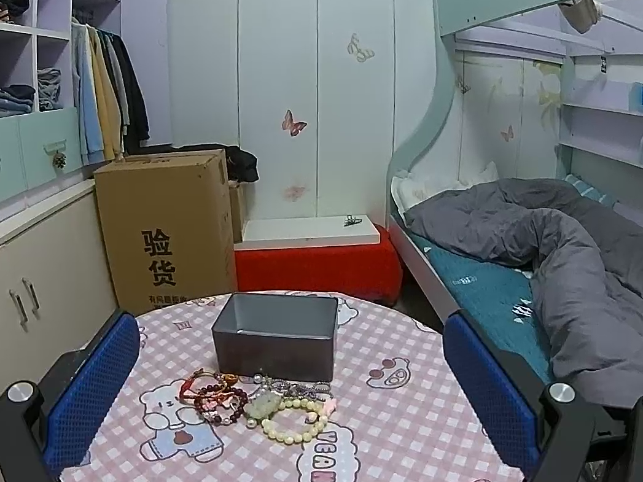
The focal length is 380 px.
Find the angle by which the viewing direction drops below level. ~22°.
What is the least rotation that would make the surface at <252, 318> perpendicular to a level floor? ~2°.
